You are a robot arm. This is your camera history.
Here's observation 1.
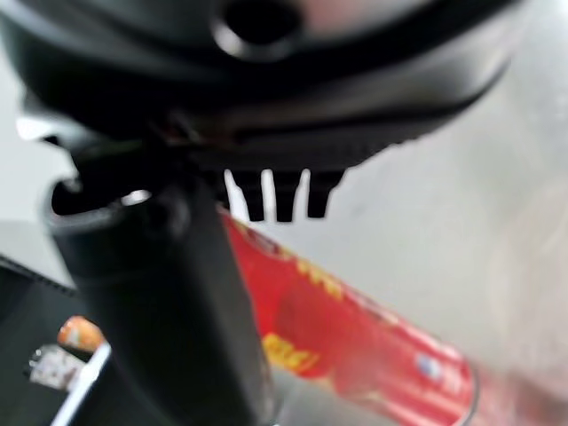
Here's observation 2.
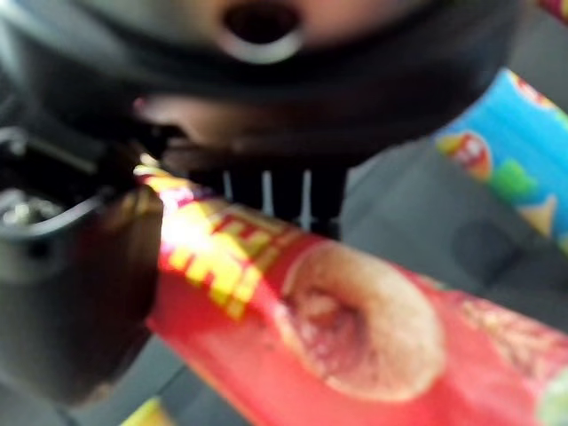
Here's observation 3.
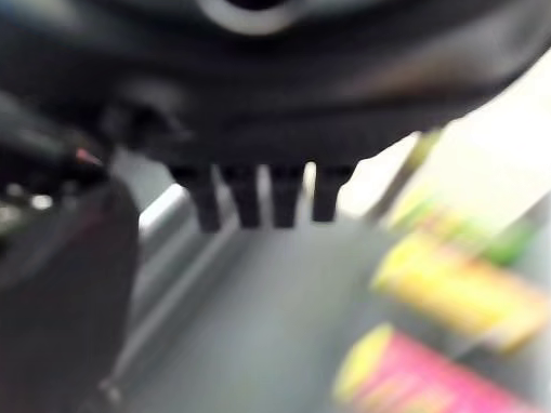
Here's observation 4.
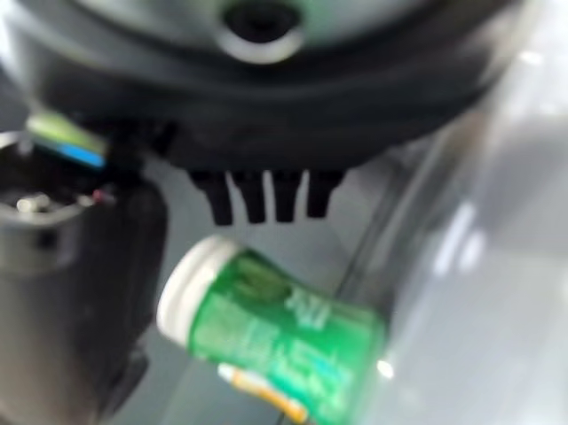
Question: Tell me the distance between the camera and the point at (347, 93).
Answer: 4.8 centimeters.

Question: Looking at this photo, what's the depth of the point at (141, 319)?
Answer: 7.9 centimeters.

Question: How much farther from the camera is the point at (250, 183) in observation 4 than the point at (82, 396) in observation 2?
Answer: 3.1 centimeters.

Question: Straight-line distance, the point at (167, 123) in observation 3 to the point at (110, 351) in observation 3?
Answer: 6.6 centimeters.

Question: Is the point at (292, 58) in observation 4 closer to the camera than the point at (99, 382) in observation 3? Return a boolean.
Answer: True

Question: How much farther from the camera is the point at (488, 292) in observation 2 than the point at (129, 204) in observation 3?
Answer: 23.9 centimeters.

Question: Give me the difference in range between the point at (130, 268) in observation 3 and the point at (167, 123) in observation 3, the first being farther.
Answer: 2.3 centimeters.

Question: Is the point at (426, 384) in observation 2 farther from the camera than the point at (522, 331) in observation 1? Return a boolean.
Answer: False

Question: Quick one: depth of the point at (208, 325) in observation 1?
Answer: 6.6 centimeters.

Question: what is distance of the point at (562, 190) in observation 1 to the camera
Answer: 19.4 centimeters.

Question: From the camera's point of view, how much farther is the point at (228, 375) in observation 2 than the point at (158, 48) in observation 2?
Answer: 3.2 centimeters.

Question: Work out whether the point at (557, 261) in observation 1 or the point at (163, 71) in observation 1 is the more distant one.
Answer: The point at (557, 261) in observation 1.

